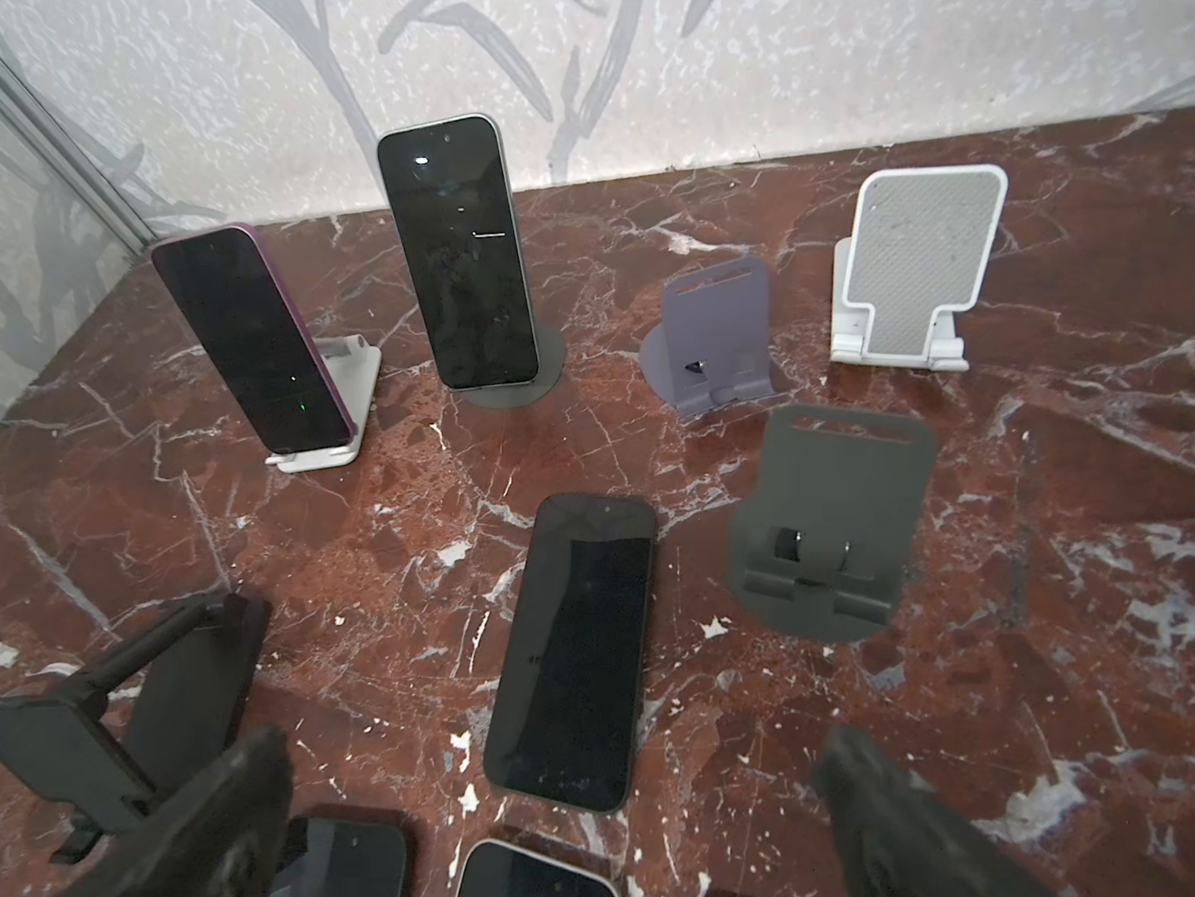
The empty dark stand @ <826, 523>, when compared with the dark phone in the photo, sits on the right.
Looking at the image, the empty dark stand @ <826, 523> is positioned relative to the dark phone in this vertical direction: down.
